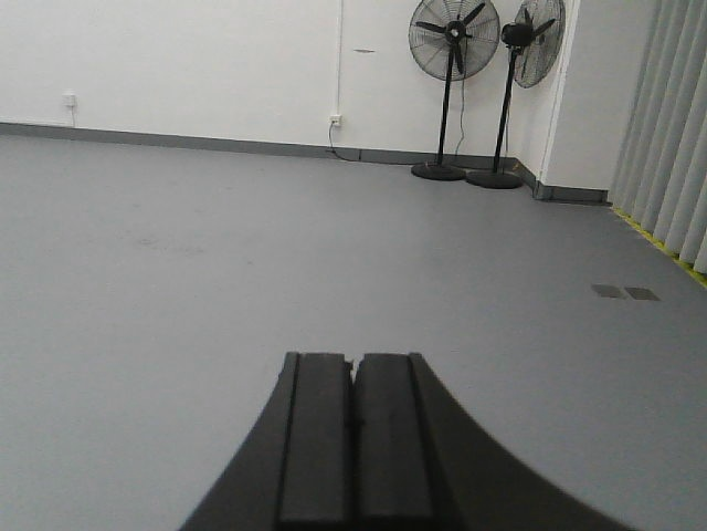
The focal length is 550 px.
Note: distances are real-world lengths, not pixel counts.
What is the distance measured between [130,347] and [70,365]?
0.567 ft

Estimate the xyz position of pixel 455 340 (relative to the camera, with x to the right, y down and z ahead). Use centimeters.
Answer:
(36.6, 31.9, 186.7)

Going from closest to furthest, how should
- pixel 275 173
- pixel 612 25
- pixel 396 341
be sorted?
pixel 396 341, pixel 612 25, pixel 275 173

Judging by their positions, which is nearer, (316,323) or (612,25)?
(316,323)

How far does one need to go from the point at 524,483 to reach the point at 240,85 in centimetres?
422.7

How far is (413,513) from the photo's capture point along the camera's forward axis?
0.09 meters

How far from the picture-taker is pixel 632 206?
3087 mm

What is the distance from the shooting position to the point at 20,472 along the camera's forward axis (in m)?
1.25

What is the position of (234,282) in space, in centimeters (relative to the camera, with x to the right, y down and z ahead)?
(-45.5, 14.3, 219.1)

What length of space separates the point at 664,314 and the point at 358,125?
8.414 ft

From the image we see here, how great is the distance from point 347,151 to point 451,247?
5.783 ft

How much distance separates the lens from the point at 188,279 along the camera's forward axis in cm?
220.1

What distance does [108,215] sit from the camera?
283.9 cm

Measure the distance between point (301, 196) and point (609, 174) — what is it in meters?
1.86

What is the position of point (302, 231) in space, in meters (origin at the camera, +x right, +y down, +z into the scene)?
(-0.234, -0.076, 2.749)

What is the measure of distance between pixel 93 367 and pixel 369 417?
1.73 meters

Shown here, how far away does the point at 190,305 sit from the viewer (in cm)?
200.4

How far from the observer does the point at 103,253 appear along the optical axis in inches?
94.01

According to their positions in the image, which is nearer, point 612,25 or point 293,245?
point 293,245

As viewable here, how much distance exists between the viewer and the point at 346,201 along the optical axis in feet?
10.54

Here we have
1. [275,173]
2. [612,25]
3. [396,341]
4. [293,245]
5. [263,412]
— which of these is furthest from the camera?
[275,173]

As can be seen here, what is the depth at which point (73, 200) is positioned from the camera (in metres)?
3.02

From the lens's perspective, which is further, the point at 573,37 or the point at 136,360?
the point at 573,37
